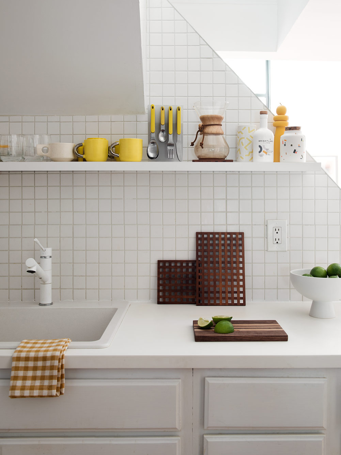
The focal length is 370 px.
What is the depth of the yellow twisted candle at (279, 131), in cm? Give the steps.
Edges: (279, 105), (279, 162)
True span parallel to the image plane ≈ 23.6 cm
Span in pixels = 162 - 105 = 57 px
Distance from the camera = focal length · true span / span in pixels = 370 · 23.6 / 57 = 153.2 cm
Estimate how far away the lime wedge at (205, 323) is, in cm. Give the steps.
Edges: (197, 321), (213, 325)
True span parallel to the image plane ≈ 5.2 cm
Span in pixels = √((213 - 197)² + (325 - 321)²) = 16 px
Distance from the camera = focal length · true span / span in pixels = 370 · 5.2 / 16 = 120.2 cm
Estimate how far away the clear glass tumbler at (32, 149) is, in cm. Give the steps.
Edges: (22, 141), (50, 141)
True span parallel to the image plane ≈ 10.9 cm
Span in pixels = 50 - 22 = 28 px
Distance from the camera = focal length · true span / span in pixels = 370 · 10.9 / 28 = 144.0 cm
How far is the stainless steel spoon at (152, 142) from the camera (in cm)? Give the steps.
Edges: (152, 104), (152, 159)
True span parallel to the image plane ≈ 22.6 cm
Span in pixels = 159 - 104 = 55 px
Distance from the camera = focal length · true span / span in pixels = 370 · 22.6 / 55 = 152.0 cm
